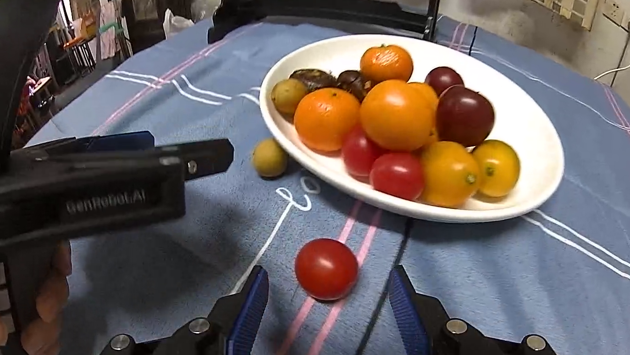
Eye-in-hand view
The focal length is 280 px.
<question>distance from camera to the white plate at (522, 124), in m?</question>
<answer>0.211 metres</answer>
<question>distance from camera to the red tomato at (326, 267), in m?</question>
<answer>0.124 metres</answer>
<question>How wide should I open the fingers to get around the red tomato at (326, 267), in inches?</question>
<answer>1.2 inches</answer>
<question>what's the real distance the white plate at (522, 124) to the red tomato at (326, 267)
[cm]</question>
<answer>22.5 centimetres</answer>
